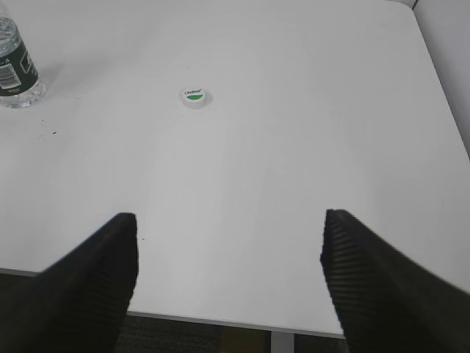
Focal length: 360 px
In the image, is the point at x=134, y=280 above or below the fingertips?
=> below
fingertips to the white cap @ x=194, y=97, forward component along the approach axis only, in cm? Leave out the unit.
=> 35.7
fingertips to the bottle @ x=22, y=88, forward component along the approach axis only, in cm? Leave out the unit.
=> 33.0
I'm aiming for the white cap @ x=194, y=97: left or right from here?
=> left
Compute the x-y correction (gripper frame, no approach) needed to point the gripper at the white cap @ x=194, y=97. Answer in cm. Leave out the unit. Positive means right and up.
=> -4.2, -4.1
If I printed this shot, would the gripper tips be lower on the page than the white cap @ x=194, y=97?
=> yes
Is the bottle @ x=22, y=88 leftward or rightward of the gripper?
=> left
